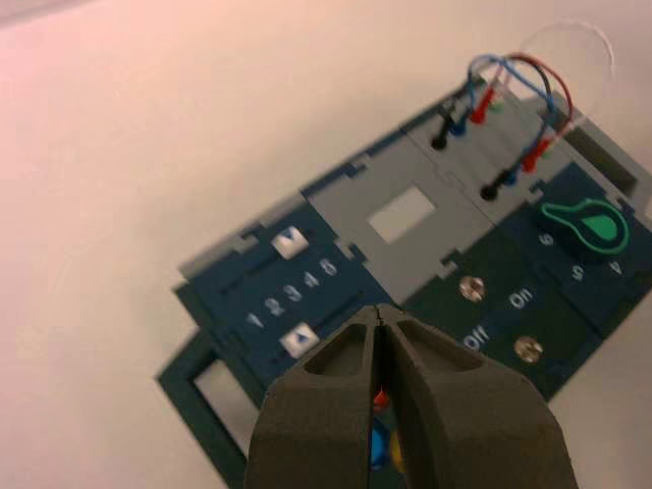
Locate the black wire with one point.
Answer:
(440, 140)

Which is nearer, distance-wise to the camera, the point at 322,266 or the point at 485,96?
the point at 322,266

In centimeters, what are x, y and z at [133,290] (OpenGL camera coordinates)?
(-15.9, -3.9, -37.4)

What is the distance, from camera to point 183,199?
16.09 inches

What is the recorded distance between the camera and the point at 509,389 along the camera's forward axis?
77mm

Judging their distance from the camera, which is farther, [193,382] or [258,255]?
[258,255]

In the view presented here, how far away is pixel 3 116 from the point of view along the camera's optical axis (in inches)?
16.89

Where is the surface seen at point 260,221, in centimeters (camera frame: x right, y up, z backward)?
(-4.5, 1.6, -31.1)

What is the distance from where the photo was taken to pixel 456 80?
1.597 ft

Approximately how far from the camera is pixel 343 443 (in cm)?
6.9

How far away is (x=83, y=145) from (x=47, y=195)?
2.25 inches

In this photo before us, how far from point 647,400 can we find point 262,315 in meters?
0.34

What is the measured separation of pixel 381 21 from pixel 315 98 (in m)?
0.14

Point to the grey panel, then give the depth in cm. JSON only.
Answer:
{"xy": [400, 214], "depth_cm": 32.1}

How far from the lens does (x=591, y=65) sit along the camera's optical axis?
0.51 m

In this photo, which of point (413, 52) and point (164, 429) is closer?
point (164, 429)

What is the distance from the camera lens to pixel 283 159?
0.43m

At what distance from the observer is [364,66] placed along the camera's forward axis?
1.590 ft

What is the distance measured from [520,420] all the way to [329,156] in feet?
1.27
